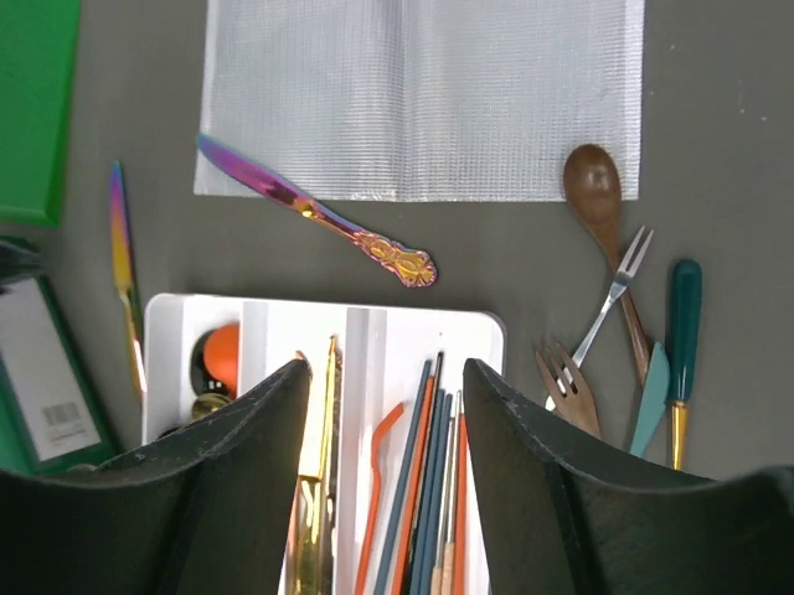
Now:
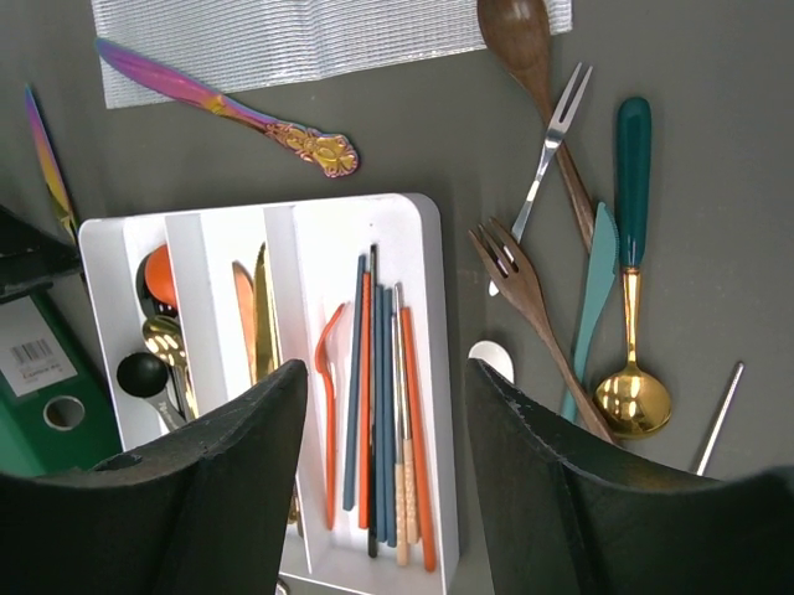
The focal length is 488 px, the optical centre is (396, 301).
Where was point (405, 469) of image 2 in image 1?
[443, 573]
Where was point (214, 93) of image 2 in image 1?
[305, 197]
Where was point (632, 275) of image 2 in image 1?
[679, 408]
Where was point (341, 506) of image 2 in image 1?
out of view
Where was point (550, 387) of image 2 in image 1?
hidden
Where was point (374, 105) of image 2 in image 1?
[457, 232]
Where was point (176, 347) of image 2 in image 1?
hidden
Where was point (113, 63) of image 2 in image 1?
[210, 157]
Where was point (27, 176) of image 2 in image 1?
[92, 241]
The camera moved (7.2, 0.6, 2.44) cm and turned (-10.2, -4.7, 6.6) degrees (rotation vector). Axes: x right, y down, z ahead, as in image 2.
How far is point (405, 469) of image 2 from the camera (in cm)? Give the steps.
In image 1: (443, 573)
Lens distortion: small
Corrected for the turn = (443, 573) rotated by (10.2, 4.7, -6.6) degrees = (503, 463)
Shift in x = 503 - 405 = 98 px
Pixels from centre = 503 - 396 = 107 px
Depth = (focal length * move right - pixels from centre * move ahead) / shift = (488 * 7.2 - 107 * 2.44) / 98 = (3513.6 - 261.08) / 98 = 3252.52 / 98 = 33.2 cm
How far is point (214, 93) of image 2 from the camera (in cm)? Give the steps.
In image 1: (305, 197)
Lens distortion: small
Corrected for the turn = (305, 197) rotated by (10.2, 4.7, -6.6) degrees = (325, 113)
Shift in x = 325 - 214 = 111 px
Pixels from centre = 325 - 396 = -71 px
Depth = (focal length * move right - pixels from centre * move ahead) / shift = (488 * 7.2 - (-71) * 2.44) / 111 = (3513.6 - (-173.24)) / 111 = 3686.84 / 111 = 33.2 cm
